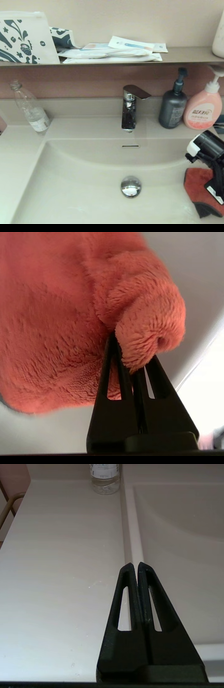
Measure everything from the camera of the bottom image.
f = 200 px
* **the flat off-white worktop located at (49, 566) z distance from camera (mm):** 331
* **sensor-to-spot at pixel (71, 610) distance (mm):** 280
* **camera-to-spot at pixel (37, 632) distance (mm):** 261
